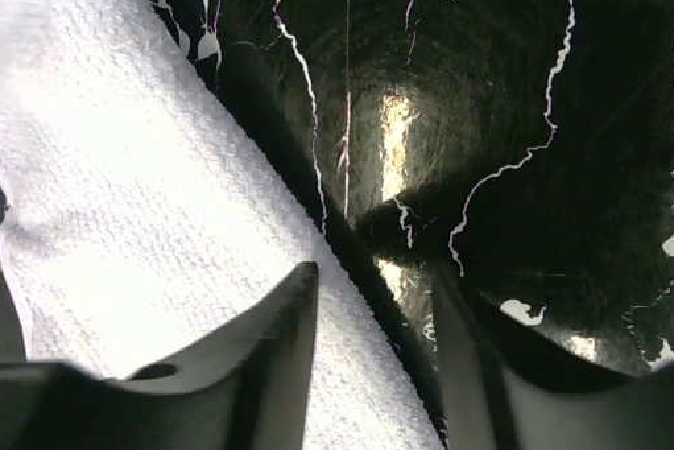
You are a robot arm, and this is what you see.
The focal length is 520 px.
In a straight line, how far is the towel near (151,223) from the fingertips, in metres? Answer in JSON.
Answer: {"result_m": 0.093}
